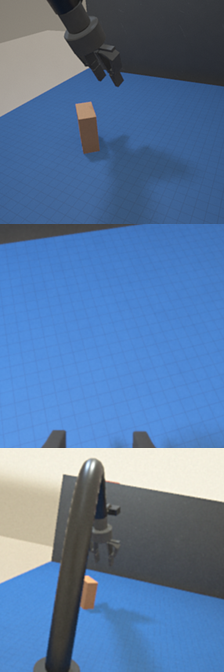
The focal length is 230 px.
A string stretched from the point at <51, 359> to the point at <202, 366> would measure 23.0 cm.
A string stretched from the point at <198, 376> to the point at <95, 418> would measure 16.7 cm.
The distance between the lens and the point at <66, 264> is 43.8 cm.
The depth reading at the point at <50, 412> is 29.8 cm.
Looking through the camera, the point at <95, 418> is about 29.8 cm away.
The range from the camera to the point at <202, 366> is 35.1 cm.
